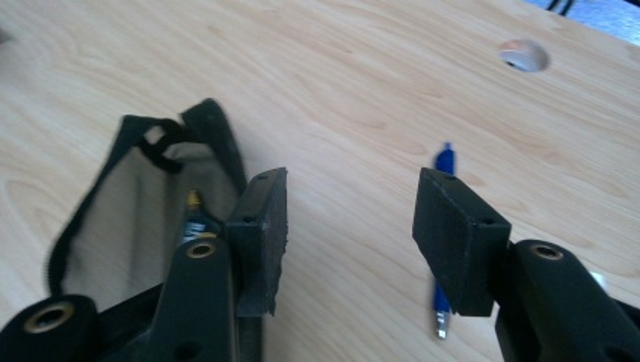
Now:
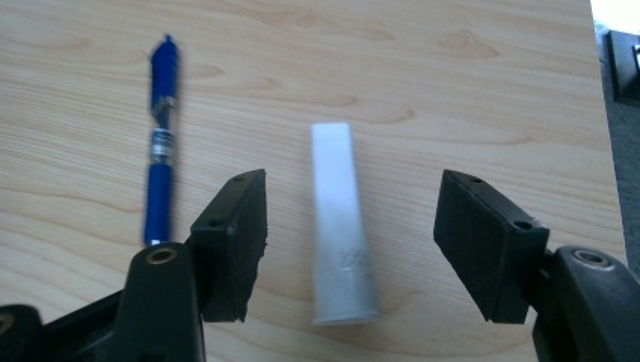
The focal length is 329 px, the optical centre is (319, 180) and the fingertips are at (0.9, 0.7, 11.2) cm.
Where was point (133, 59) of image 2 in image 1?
[415, 150]
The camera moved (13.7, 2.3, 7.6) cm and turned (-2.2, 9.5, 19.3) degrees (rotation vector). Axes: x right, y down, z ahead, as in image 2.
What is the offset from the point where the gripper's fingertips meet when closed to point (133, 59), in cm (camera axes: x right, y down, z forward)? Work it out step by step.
Match in image 1: (415, 150)
Lens distortion: small
With the camera's turn undone = (415, 150) rotated by (2.2, -9.5, -19.3) degrees = (343, 118)
Shift in x = 343 - 133 = 210 px
Pixels from centre = 343 - 319 = 24 px
Depth = (focal length * move right - pixels from centre * move ahead) / shift = (329 * 13.7 - 24 * 7.6) / 210 = (4507.3 - 182.4) / 210 = 4324.9 / 210 = 20.6 cm
Right of the camera: about -11.8 cm
Down from the camera: about -7.7 cm
Offset = (right, down, depth) - fingertips = (-11.8, -7.7, 20.6) - (0.9, 0.7, 11.2) = (-12.7, -8.4, 9.4) cm
Would closing now pinch that exact spot? no
